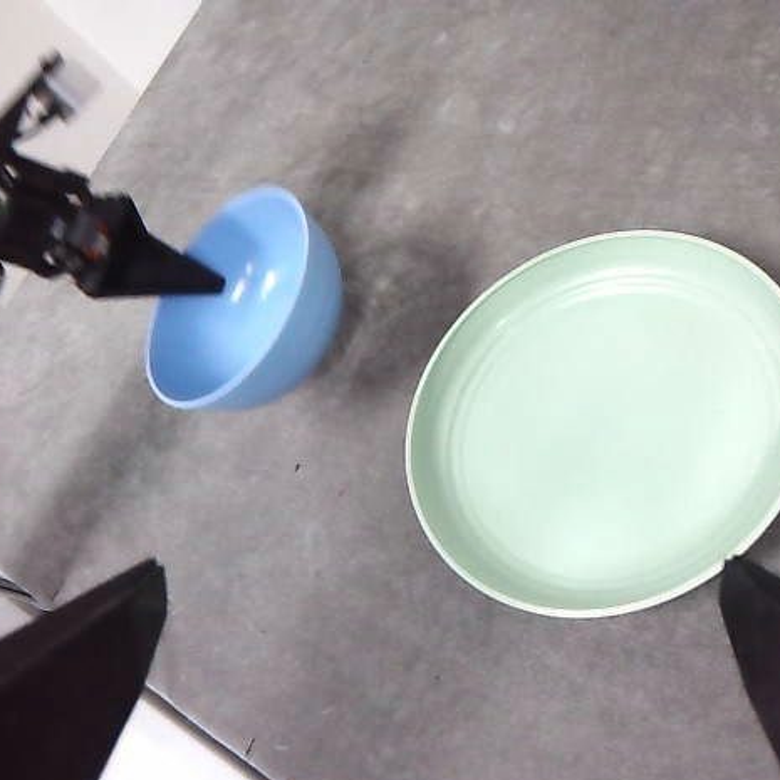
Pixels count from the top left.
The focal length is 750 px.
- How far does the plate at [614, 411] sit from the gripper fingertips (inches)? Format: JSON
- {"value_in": 10.3}
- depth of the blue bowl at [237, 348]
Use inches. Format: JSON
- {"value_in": 19.2}
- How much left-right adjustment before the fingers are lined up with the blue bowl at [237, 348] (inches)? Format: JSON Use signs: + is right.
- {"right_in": -5.2}
